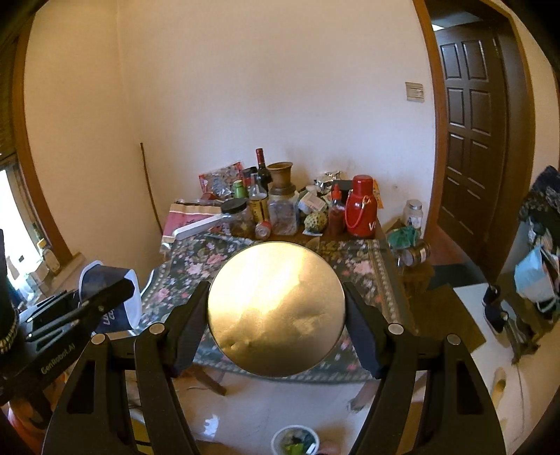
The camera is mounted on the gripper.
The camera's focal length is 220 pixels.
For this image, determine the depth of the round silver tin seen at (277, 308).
3.8 in
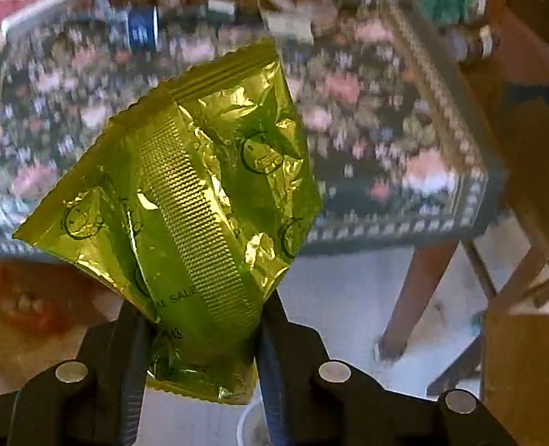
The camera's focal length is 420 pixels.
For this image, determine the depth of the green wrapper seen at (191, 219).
3.5 in
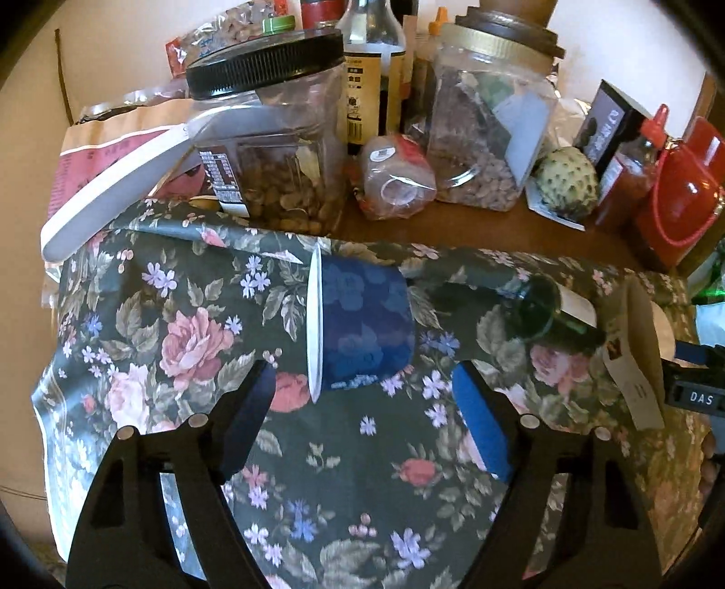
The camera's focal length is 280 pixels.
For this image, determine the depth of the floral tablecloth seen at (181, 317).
6.5 in
